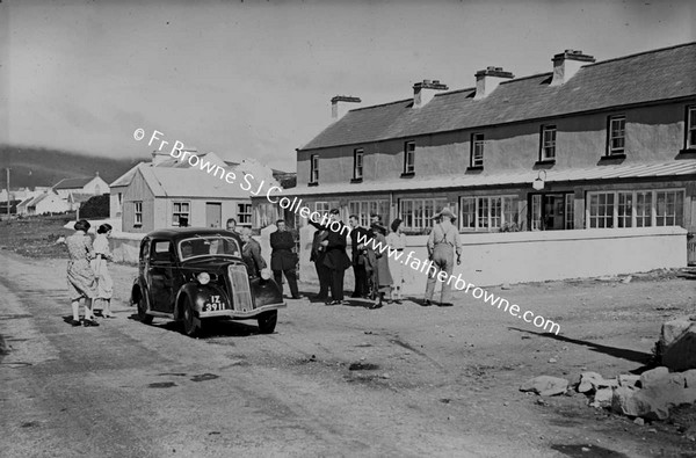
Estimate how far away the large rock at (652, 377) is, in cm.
718.4
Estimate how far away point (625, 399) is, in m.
6.924
